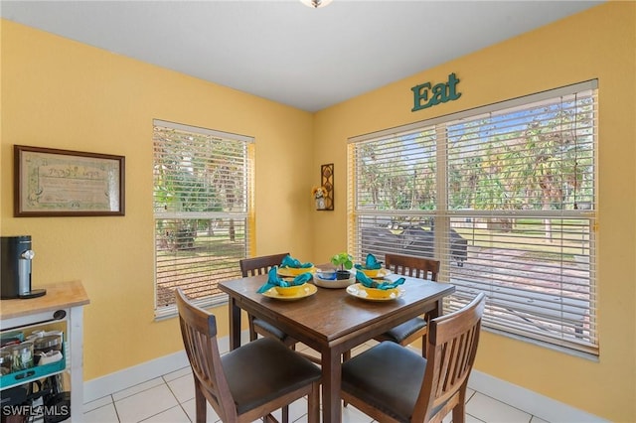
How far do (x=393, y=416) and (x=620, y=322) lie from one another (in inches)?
58.6

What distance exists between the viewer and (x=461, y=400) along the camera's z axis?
132cm

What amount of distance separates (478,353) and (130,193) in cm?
289

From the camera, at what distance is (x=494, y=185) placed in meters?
2.07

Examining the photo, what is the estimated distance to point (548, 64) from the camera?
1.82 meters

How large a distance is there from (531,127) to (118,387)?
11.3 ft

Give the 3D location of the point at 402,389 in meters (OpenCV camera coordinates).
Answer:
(0.36, 0.75, 1.20)

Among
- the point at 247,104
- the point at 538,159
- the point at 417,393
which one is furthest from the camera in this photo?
the point at 247,104

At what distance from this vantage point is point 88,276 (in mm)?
2025

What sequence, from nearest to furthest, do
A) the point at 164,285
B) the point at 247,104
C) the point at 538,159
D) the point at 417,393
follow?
the point at 417,393 < the point at 538,159 < the point at 164,285 < the point at 247,104

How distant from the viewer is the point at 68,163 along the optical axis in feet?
6.34

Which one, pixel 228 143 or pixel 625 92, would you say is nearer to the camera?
pixel 625 92

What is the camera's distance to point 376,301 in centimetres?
141

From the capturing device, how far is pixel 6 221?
1745 millimetres

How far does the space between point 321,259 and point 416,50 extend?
2.24m

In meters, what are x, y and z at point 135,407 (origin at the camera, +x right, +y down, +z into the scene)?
(-1.23, 1.33, 1.94)

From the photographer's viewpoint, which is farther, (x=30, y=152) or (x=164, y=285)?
(x=164, y=285)

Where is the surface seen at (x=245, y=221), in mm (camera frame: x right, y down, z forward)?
(-736, 107, 2928)

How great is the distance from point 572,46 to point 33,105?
3.38m

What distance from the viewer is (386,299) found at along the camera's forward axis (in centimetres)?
139

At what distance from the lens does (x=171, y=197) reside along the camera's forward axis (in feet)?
7.94

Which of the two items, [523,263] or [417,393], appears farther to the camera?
[523,263]

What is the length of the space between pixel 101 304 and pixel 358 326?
196cm
